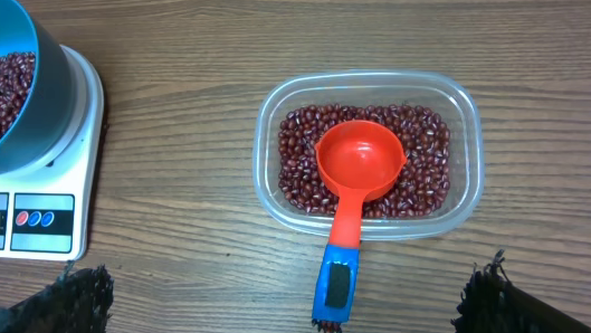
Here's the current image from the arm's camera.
| approach-axis distance from the gripper tips to the orange scoop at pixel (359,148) | 20.1 centimetres. |
| the white scale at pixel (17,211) distance along gripper axis | 22.5 centimetres. |
| lateral move to align with the orange scoop | 5.4 centimetres right. |
| the white scale offset left or right of the gripper | 27.1 centimetres left. |
